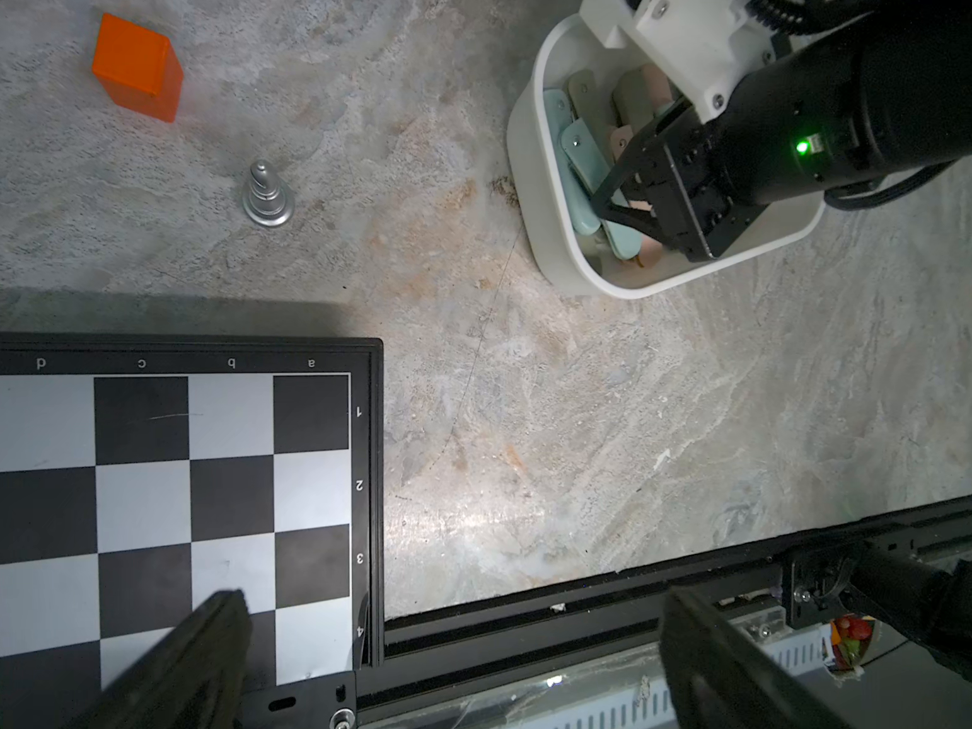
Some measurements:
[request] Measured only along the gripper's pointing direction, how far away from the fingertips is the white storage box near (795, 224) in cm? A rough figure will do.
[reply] 27 cm forward.
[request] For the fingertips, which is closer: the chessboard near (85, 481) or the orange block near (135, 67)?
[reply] Looks like the chessboard.
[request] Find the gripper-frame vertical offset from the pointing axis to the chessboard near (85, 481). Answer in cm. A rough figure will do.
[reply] The TCP, moving up or down in the end effector's frame to center on the chessboard near (85, 481), needs to go 5 cm down.
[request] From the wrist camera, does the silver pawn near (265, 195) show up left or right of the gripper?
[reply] Easy: left.
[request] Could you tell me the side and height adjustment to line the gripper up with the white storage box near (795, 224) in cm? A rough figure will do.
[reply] 26 cm right and 4 cm up, roughly.
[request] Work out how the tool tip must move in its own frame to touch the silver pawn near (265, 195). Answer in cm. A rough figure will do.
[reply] Shift 10 cm left, 6 cm up and 18 cm forward.
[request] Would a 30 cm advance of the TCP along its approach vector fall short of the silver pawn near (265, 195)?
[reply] no
